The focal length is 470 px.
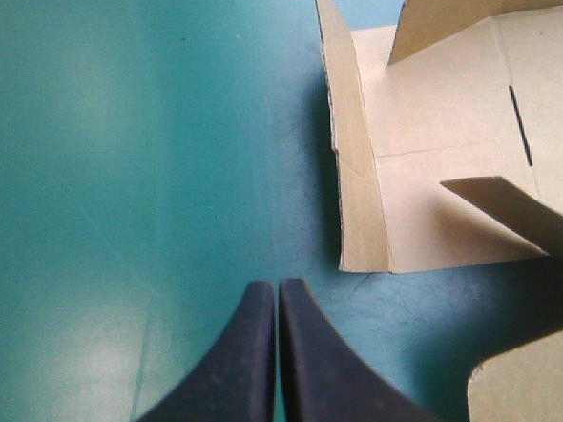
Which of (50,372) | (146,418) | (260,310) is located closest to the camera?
(146,418)

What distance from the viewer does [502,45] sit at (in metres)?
0.327

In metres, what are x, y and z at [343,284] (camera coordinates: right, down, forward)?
(0.040, 0.048, 0.312)

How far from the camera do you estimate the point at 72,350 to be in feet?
1.016

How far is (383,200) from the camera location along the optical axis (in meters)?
0.314

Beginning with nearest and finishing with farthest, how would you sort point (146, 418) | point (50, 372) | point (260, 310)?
point (146, 418), point (260, 310), point (50, 372)

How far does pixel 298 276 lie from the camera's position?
0.315 meters

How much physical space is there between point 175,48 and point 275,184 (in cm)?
13.2

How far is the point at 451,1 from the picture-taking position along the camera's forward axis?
0.282 metres

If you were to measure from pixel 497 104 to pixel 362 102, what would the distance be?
89 millimetres

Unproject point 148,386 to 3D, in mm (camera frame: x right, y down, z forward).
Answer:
(-84, 111, 304)

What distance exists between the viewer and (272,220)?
32.3cm

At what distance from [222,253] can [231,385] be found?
0.814ft

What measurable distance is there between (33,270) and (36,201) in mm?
48

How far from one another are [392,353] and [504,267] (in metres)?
0.090

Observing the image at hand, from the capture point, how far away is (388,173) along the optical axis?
0.317 meters

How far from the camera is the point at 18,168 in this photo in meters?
0.336

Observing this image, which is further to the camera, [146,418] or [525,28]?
[525,28]

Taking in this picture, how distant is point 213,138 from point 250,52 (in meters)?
0.072

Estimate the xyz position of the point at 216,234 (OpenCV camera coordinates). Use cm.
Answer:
(-4.5, 1.6, 32.3)

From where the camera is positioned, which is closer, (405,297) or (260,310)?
(260,310)

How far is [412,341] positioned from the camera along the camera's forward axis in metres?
0.304

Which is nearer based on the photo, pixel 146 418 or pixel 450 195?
pixel 146 418
